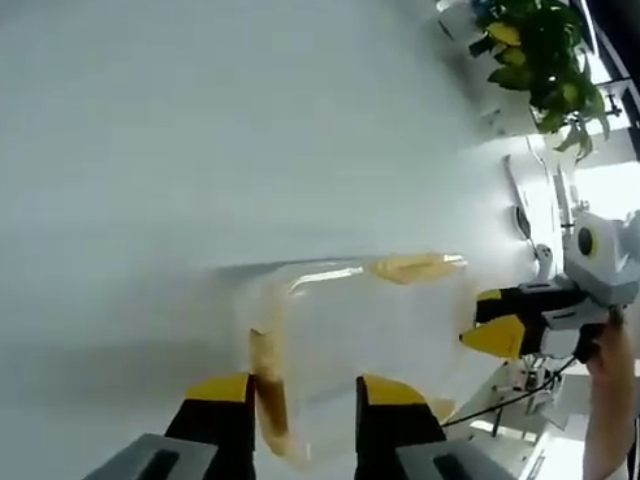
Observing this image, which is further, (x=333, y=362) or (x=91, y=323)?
(x=333, y=362)

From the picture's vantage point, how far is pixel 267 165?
183mm

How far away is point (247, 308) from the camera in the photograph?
16.6 cm

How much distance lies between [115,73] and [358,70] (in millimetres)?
225

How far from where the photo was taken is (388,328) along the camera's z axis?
0.225 metres

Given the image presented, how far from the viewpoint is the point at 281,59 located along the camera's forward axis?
7.79 inches

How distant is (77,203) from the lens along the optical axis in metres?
0.114

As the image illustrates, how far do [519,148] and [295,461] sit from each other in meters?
0.767

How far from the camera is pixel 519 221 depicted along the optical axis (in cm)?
44.2

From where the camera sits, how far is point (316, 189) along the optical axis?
0.664 ft

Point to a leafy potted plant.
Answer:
(541, 51)

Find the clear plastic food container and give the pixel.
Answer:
(366, 331)

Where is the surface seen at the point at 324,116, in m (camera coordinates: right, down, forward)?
(0.004, -0.103, 0.214)

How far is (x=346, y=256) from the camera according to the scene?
21.0 cm

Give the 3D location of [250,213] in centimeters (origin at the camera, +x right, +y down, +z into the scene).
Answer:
(-4.5, -1.7, 17.4)

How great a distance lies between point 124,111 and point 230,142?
80mm

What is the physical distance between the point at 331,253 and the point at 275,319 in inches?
2.51

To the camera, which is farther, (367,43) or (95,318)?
(367,43)

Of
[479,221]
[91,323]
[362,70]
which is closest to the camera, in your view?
[91,323]
